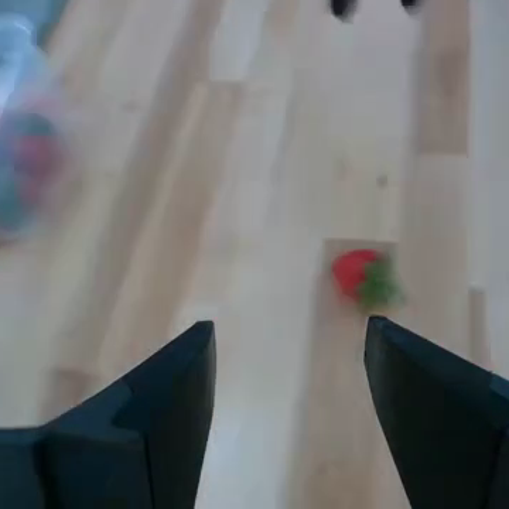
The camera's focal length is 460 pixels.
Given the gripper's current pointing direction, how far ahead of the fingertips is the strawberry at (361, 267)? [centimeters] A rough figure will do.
15 cm

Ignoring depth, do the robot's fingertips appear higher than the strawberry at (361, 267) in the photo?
no

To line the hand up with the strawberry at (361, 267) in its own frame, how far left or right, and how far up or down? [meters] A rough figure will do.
0.06 m right, 0.04 m down

